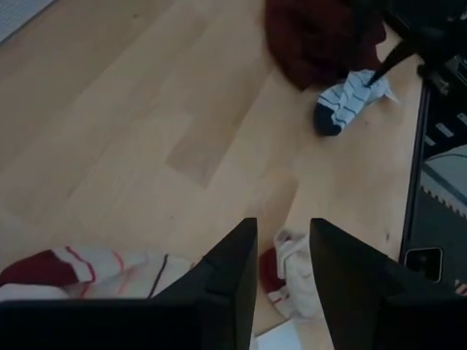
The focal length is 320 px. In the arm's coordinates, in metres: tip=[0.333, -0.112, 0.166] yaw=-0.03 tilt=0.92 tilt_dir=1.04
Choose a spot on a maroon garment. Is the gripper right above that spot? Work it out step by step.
Maroon garment: pixel (315, 49)
Where the gripper would land: (155, 278)
Error right in the picture: about 0.156 m
Error up in the picture: about 0.285 m
Picture right, in the arm's axes = (cos(yaw), sin(yaw)) = (cos(-0.03), sin(-0.03)) = (1.000, -0.030)
Picture up, in the arm's axes = (-sin(yaw), cos(yaw)) = (0.030, 1.000)
Move = error right * picture right + error up * picture up = 0.156 * (1.000, -0.030) + 0.285 * (0.030, 1.000) = (0.165, 0.280) m
Goal = tip + move = (0.333, -0.112) + (0.165, 0.280) = (0.498, 0.168) m
Distance to move = sqrt(0.165^2 + 0.280^2) = 0.325 m
Lined up (within 0.02 m)? 0.325 >= 0.02, so no
